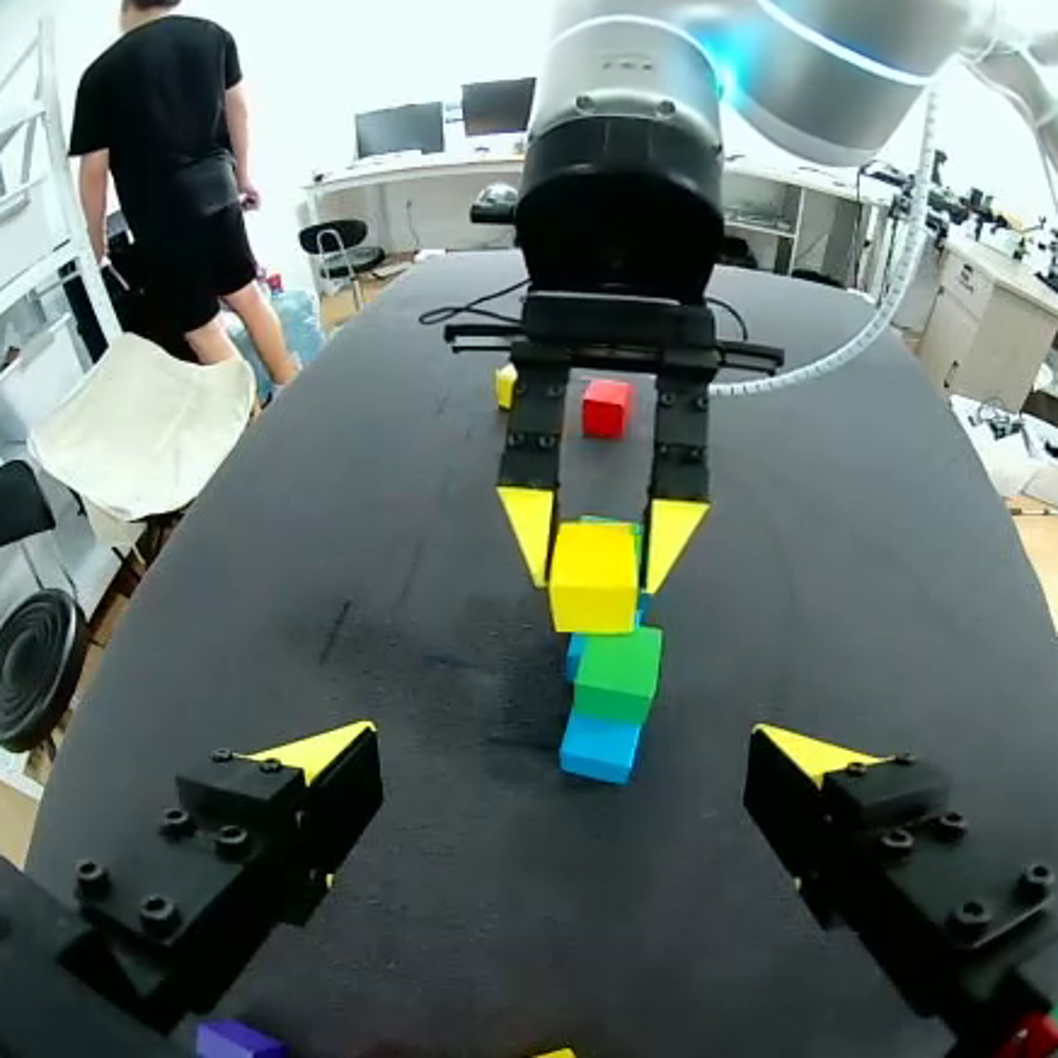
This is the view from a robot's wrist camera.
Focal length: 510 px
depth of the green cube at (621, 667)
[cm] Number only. 19.1
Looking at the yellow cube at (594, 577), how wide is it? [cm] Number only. 3.1
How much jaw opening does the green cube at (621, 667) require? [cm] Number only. 3.0
